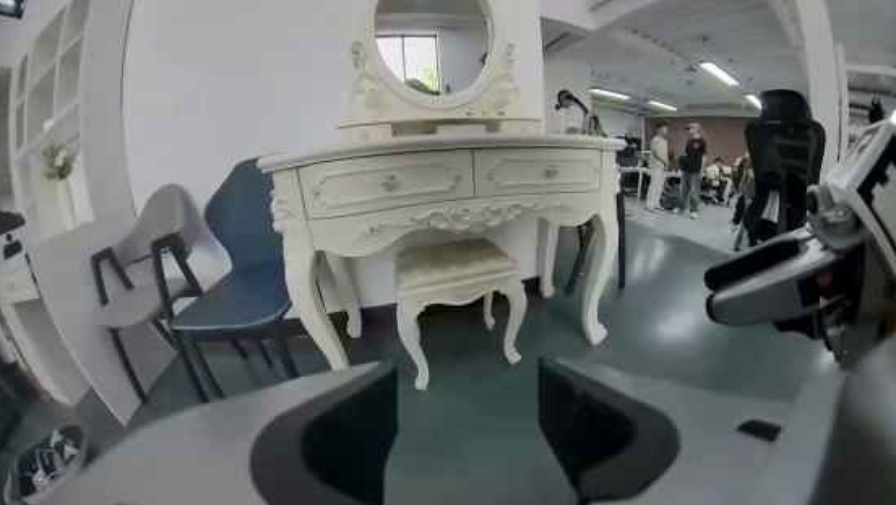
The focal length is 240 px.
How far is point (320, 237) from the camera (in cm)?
48.5
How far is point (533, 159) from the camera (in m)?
0.563
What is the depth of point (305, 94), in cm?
64.7
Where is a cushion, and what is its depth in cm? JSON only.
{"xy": [460, 262], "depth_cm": 66.0}
